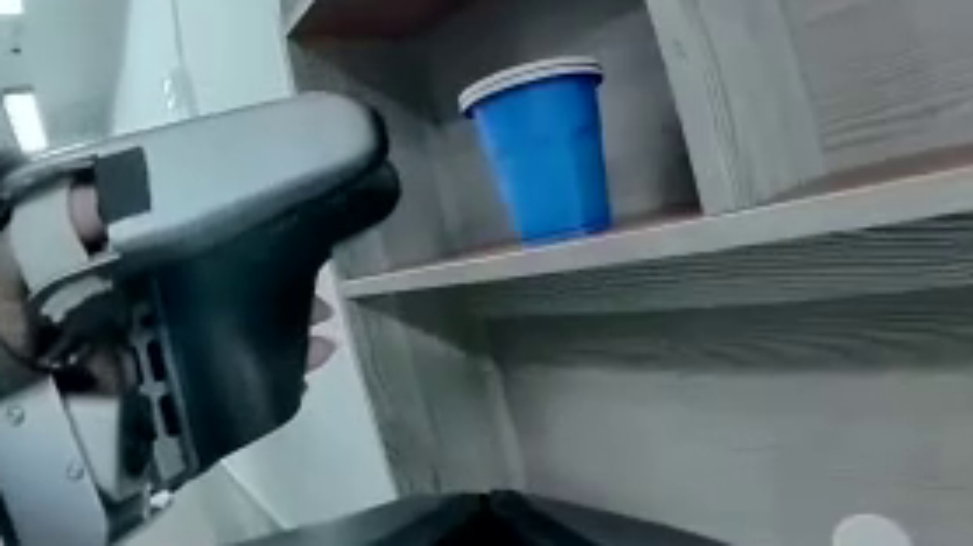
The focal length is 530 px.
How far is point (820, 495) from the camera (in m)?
0.28
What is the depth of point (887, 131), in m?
0.22
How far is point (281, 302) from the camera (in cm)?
17.9
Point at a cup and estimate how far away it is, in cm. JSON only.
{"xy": [540, 145], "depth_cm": 24.3}
